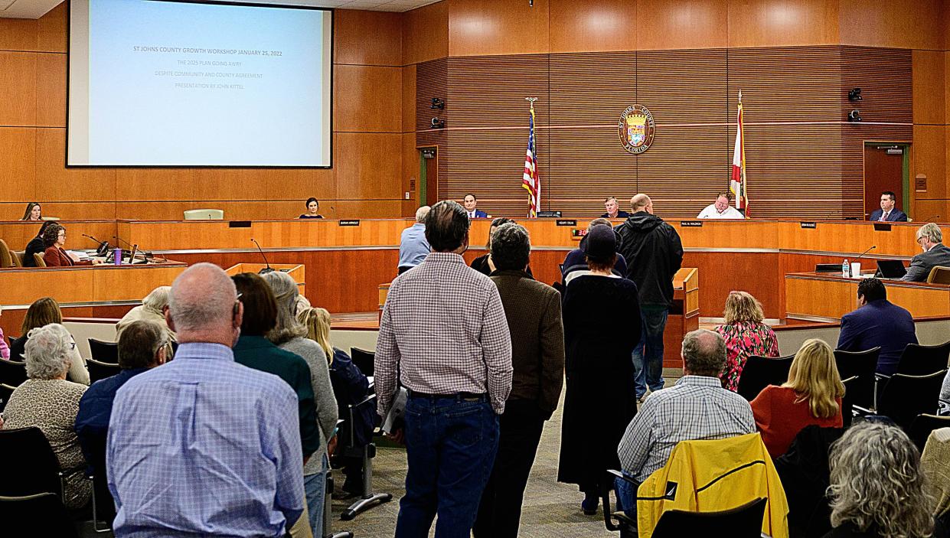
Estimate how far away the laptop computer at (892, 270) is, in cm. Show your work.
Edges: (875, 272), (907, 271)
True span ≈ 29.6 cm
Apparent span = √((907 − 875)² + (272 − 271)²) = 32 px
Focal length ≈ 1020 px
Distance = focal length × true span ÷ apparent span = 1020 × 29.6 ÷ 32 = 943.5 cm
